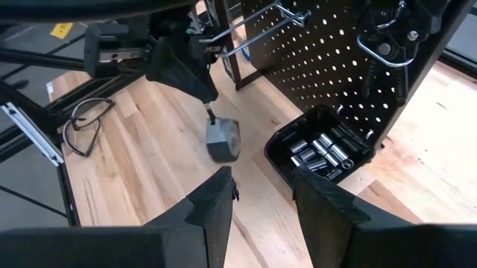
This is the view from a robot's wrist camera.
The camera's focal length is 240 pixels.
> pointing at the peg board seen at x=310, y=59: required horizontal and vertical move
right: 0.085 metres, then up: 0.035 metres
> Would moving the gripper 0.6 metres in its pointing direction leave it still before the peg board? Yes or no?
no
